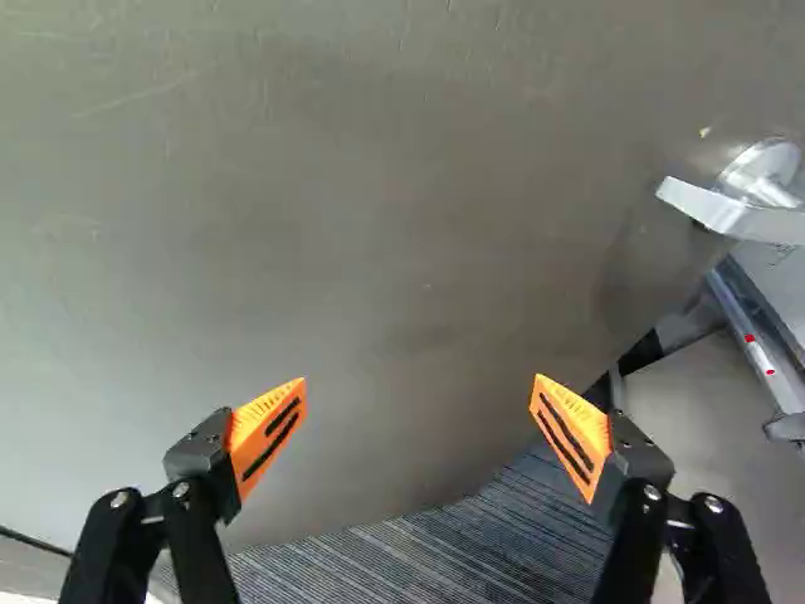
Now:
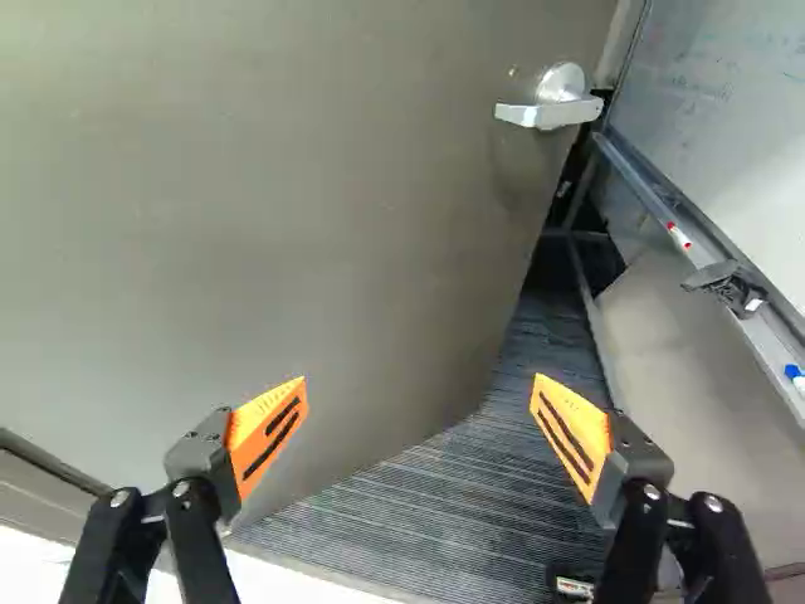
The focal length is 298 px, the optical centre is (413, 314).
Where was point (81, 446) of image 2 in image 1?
out of view
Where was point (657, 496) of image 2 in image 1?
on the gripper
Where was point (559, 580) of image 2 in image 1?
out of view
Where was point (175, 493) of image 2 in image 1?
on the gripper
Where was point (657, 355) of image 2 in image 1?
[686, 473]
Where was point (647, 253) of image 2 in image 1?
[696, 343]
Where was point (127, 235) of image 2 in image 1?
out of view
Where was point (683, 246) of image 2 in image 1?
[765, 372]
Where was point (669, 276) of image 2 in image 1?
[720, 385]
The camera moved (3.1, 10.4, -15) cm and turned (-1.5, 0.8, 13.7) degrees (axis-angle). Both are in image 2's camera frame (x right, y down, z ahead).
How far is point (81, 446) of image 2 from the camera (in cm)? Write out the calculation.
Same point in image 1: out of view, so can't triangulate
Depth ≈ 43.3 cm
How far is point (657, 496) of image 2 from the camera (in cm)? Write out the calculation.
Same point in image 1: it moves with the camera, so can't triangulate
Depth ≈ 9.9 cm
